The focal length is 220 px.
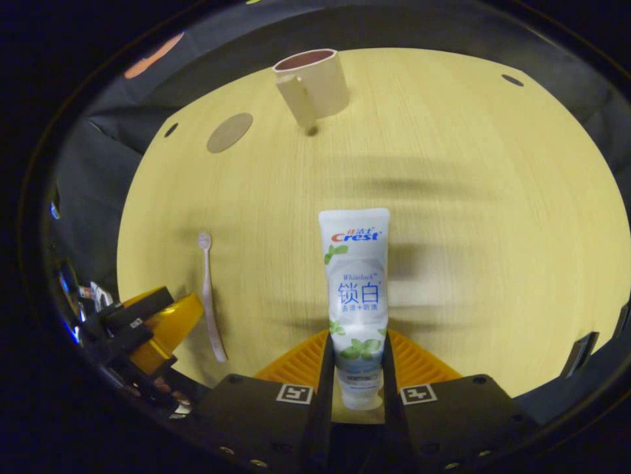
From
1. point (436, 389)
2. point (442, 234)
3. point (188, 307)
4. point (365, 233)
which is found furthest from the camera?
point (188, 307)

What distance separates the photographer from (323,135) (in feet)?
0.775

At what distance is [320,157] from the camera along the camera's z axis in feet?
0.748

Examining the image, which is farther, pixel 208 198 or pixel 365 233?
pixel 208 198

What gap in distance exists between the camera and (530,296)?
11.9 cm

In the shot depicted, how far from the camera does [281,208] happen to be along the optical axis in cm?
22.6

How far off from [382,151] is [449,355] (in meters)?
0.252

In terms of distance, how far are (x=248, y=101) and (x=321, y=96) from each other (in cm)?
21.4

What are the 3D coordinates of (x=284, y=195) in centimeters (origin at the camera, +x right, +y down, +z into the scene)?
(-3.6, -5.1, 22.9)

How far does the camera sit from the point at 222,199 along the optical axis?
0.260 metres

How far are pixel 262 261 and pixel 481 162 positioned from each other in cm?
27.3

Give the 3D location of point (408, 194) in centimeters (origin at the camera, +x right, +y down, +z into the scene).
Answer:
(8.9, -4.8, 18.6)

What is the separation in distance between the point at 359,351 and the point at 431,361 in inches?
1.76

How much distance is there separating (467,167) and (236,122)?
0.367m

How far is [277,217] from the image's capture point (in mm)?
225

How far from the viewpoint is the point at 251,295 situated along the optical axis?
215mm

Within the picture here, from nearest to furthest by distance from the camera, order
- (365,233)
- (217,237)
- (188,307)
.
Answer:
1. (365,233)
2. (188,307)
3. (217,237)

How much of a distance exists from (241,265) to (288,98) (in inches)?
8.36

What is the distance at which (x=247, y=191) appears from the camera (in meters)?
0.249

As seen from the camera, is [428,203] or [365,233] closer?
[365,233]

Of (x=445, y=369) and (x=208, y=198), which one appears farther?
(x=208, y=198)

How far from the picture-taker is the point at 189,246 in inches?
10.37

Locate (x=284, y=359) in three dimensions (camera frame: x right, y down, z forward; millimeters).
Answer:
(-21, 76, 100)
